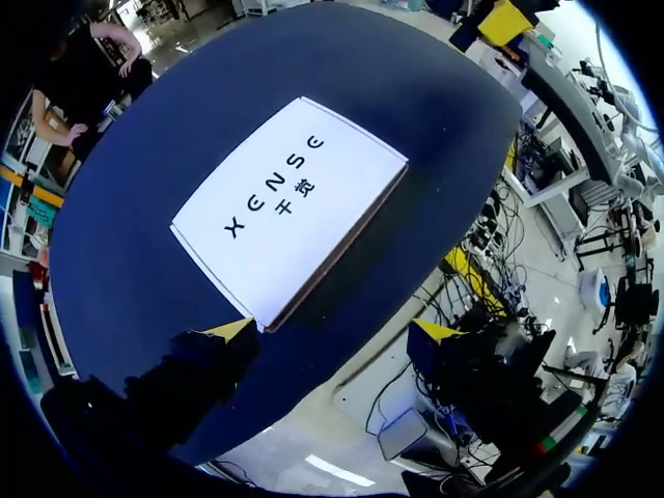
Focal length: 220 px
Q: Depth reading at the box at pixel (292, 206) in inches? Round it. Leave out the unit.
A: 7
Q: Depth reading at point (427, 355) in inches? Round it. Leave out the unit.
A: 3
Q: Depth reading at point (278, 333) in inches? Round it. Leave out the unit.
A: 8
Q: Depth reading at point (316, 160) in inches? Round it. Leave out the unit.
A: 7
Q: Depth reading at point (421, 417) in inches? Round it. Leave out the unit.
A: 25
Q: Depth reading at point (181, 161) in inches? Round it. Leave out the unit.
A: 9
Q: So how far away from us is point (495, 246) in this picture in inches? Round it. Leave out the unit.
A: 38
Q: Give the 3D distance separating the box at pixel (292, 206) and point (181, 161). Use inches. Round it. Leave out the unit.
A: 8
